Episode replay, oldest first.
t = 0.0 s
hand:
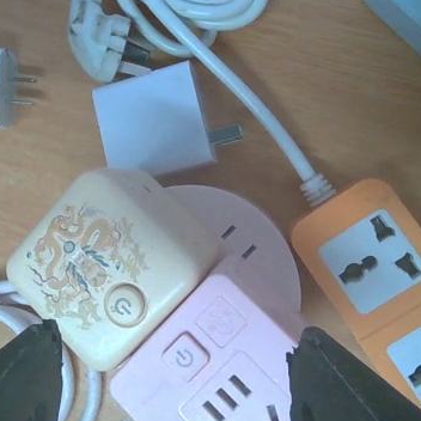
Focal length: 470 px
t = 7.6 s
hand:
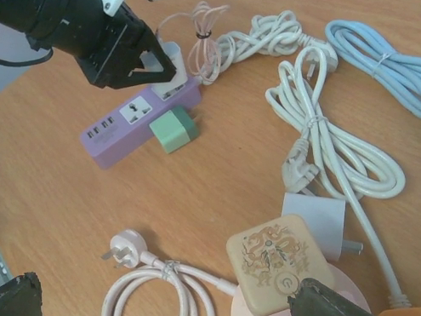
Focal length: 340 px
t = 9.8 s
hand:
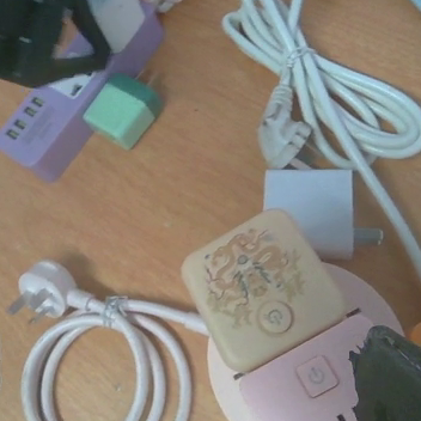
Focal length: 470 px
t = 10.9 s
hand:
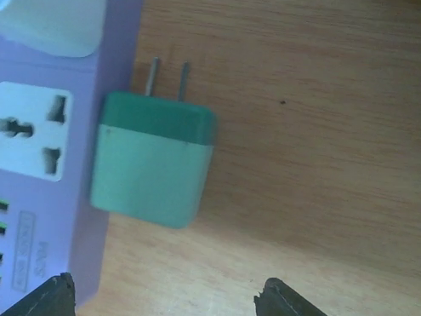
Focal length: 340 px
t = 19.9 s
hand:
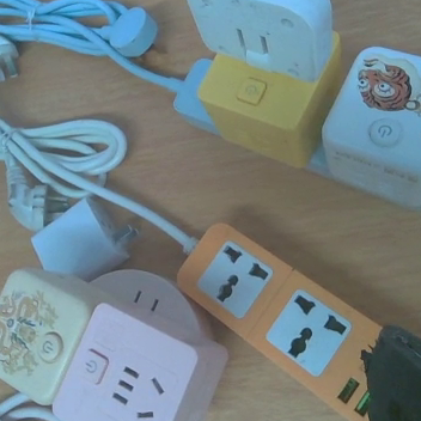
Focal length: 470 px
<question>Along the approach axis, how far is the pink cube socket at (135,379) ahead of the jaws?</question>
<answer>8.5 cm</answer>
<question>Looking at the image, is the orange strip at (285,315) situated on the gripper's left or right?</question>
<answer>right</answer>
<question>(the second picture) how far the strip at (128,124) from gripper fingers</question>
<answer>32.5 cm</answer>
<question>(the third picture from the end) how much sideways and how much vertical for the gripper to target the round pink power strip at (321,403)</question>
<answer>right by 5.5 cm, down by 7.9 cm</answer>
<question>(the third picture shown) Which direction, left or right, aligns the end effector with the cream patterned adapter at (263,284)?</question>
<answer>right</answer>
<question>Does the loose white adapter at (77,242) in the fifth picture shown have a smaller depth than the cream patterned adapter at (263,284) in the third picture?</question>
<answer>no</answer>
